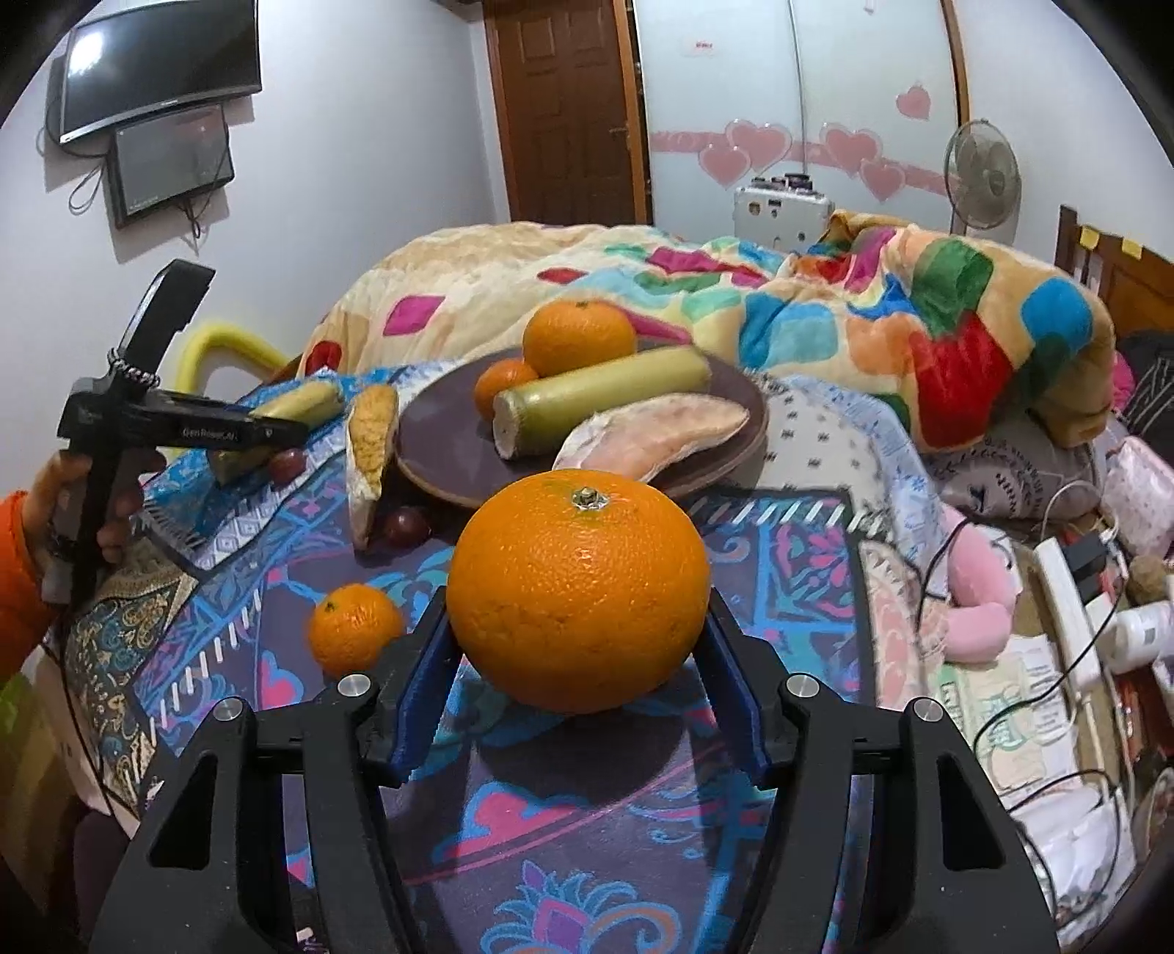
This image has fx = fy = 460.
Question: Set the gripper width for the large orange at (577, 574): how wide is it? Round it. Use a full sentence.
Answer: The breadth of the large orange at (577, 574) is about 5 cm.

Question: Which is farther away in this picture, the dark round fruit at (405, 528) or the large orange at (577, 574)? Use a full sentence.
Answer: Of the dark round fruit at (405, 528) and the large orange at (577, 574), the more distant from the viewpoint is the dark round fruit.

